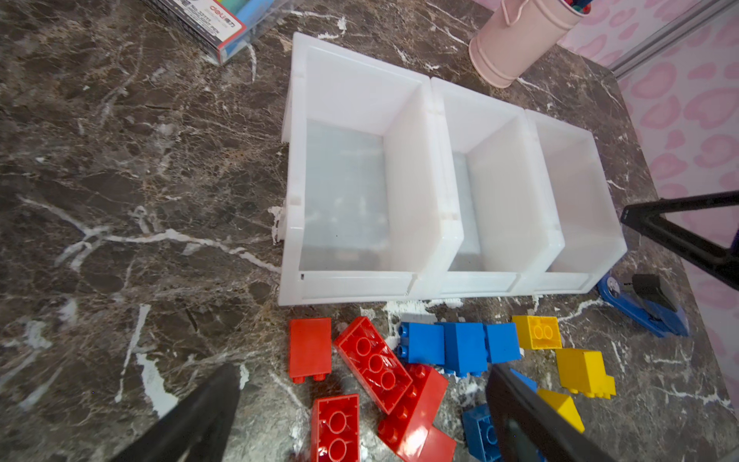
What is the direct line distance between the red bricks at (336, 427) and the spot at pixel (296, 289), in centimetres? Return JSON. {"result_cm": 10.0}
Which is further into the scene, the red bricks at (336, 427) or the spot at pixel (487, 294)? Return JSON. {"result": "spot at pixel (487, 294)"}
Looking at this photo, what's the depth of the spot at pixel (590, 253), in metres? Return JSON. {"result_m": 0.313}
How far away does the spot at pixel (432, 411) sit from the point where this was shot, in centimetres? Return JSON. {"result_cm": 20.8}
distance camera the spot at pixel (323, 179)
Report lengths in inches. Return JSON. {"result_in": 10.0}
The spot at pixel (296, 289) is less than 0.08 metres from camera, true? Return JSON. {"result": false}
